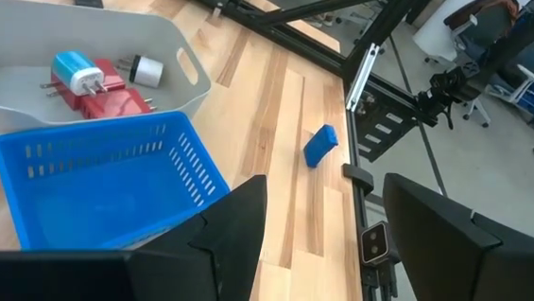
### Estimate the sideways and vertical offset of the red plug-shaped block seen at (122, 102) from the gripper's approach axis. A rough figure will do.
Left: 208 mm; down: 27 mm.

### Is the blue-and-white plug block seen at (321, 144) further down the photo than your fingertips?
No.

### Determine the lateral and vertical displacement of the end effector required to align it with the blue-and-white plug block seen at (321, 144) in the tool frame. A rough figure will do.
Right: 18 mm; down: 112 mm.

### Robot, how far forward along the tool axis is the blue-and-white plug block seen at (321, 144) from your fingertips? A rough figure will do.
318 mm.

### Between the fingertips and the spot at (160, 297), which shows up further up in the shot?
The fingertips.

